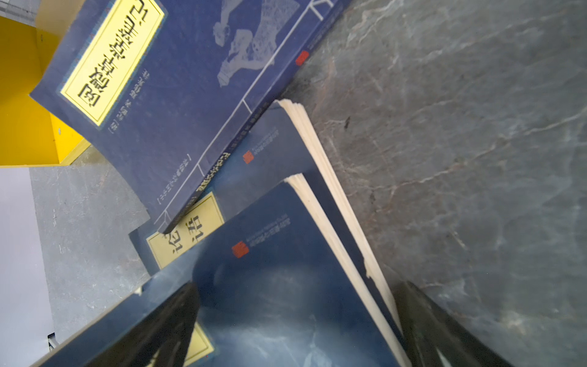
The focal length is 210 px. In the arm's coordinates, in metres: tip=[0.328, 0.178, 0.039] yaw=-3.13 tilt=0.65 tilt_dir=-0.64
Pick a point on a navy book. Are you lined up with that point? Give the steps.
Navy book: pixel (280, 149)
Where the gripper would land if lowered vertically: (318, 267)
Error right in the picture ≈ -0.011 m
Error up in the picture ≈ 0.062 m
Picture right, in the arm's axes = (cos(yaw), sin(yaw)) = (cos(-3.13), sin(-3.13)) = (-1.000, -0.012)
Picture up, in the arm's axes = (-sin(yaw), cos(yaw)) = (0.012, -1.000)
Move = error right × picture right + error up × picture up = -0.011 × (-1.000, -0.012) + 0.062 × (0.012, -1.000) = (0.012, -0.062) m
New position = tip + move = (0.328, 0.178) + (0.012, -0.062) = (0.340, 0.116) m
Distance to move = √(0.012² + (-0.062)²) = 0.063 m
Lined up (within 0.02 m)? 0.063 ≥ 0.02, so no
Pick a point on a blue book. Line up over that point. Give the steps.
Blue book: pixel (164, 77)
Where the gripper would land if lowered vertically: (318, 267)
Error right in the picture ≈ -0.091 m
Error up in the picture ≈ 0.105 m
Picture right, in the arm's axes = (cos(yaw), sin(yaw)) = (cos(-3.13), sin(-3.13)) = (-1.000, -0.012)
Picture up, in the arm's axes = (-sin(yaw), cos(yaw)) = (0.012, -1.000)
Move = error right × picture right + error up × picture up = -0.091 × (-1.000, -0.012) + 0.105 × (0.012, -1.000) = (0.092, -0.104) m
New position = tip + move = (0.328, 0.178) + (0.092, -0.104) = (0.420, 0.074) m
Distance to move = √(0.092² + (-0.104)²) = 0.139 m
Lined up before moving (within 0.02 m)? 0.139 ≥ 0.02, so no
